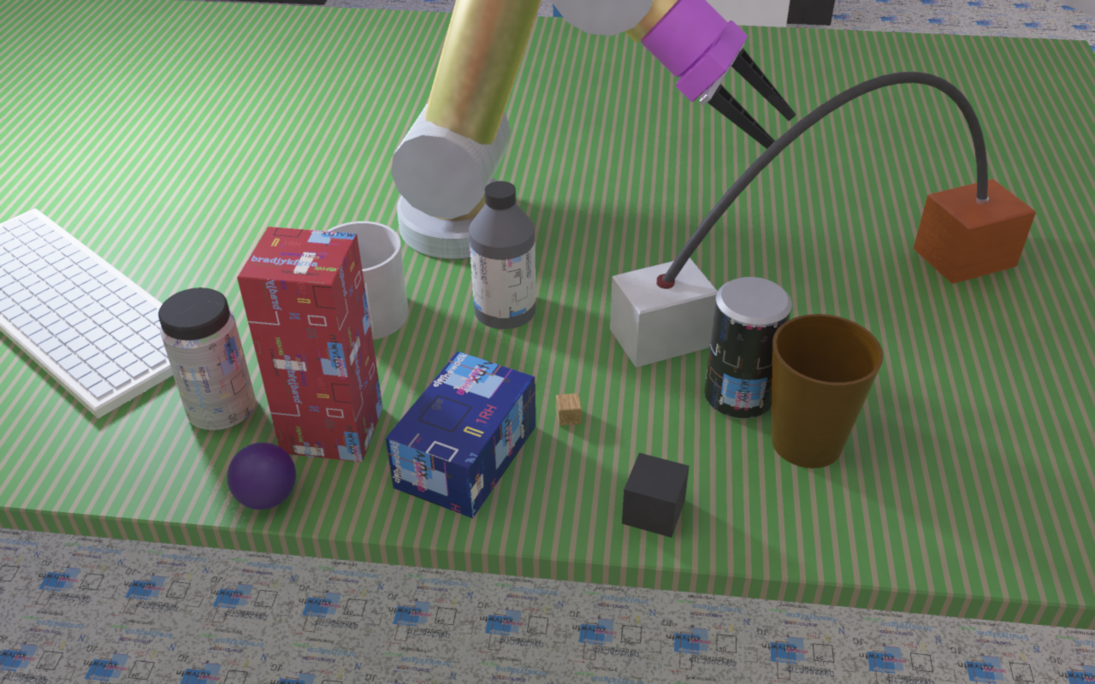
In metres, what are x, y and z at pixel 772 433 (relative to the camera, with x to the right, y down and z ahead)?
(0.203, 0.083, 0.955)

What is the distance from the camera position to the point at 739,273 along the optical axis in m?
1.156

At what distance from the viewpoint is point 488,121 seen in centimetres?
109.5

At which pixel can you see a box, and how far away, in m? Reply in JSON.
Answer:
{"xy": [313, 341], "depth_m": 0.858}

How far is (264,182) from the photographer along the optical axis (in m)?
1.300

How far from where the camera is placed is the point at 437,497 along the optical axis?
2.956ft

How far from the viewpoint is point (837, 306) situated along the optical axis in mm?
1111

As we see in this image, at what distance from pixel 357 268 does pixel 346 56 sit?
782 mm

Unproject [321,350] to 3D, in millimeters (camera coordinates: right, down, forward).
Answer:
(-184, 7, 863)

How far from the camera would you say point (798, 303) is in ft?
3.657

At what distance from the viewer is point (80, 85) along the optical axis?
1.496m

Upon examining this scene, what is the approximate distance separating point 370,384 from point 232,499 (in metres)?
0.155

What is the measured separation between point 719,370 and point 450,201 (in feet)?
1.184

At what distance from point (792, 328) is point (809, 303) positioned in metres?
0.206

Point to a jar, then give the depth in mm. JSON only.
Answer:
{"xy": [206, 358], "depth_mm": 917}

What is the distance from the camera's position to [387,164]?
1330mm

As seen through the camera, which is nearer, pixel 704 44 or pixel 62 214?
pixel 704 44

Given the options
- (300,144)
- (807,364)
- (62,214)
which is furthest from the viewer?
(300,144)
